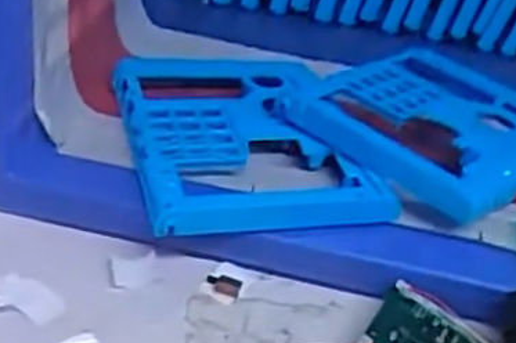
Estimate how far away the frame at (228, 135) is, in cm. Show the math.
Endpoints: (147, 214), (397, 198)
Physical size ≈ 14.5 cm
Size in the image = √((397 - 147)² + (214 - 198)²) = 251 px
Focal length ≈ 860 px
Depth = focal length × physical size / size in the image = 860 × 14.5 / 251 = 49.7 cm
